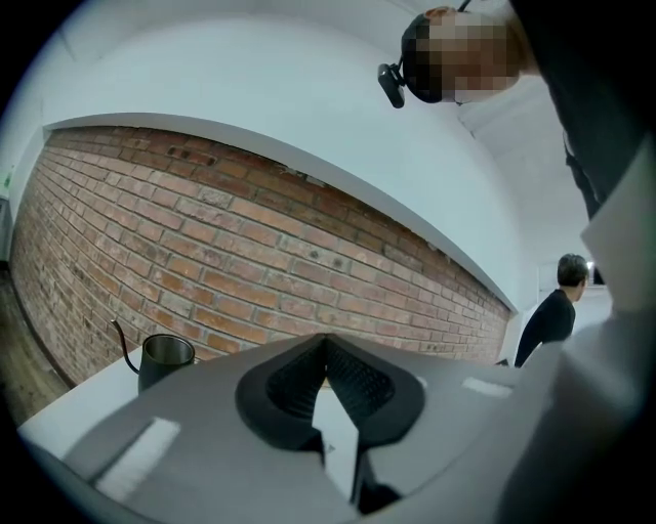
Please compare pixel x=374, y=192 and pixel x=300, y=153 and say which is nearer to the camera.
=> pixel x=300, y=153
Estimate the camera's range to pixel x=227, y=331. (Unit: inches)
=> 15.1
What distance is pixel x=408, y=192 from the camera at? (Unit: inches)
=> 17.6
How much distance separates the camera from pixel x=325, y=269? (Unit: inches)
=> 19.3
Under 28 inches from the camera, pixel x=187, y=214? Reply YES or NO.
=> YES.
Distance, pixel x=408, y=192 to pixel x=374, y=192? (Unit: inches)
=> 4.8
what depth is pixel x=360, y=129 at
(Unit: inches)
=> 16.0
